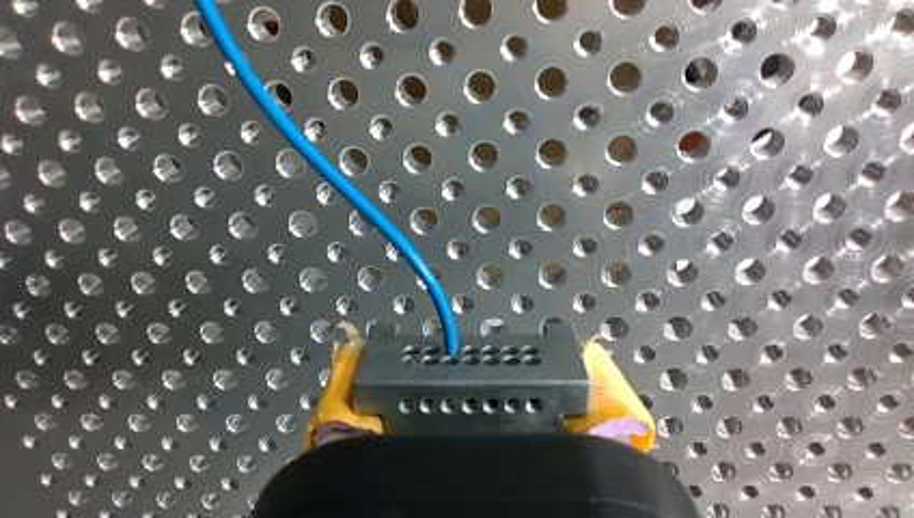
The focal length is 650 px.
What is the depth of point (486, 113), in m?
0.190
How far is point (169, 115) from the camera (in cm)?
19.9
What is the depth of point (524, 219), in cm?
20.3
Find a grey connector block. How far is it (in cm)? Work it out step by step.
Position in the image: (503, 389)
Opposite edges: (356, 378), (587, 378)
Span in the image = 587 - 356 = 231 px
Physical span ≈ 4.0 cm
Distance = focal length × physical span / span in the image = 650 × 4.0 / 231 = 11.3 cm
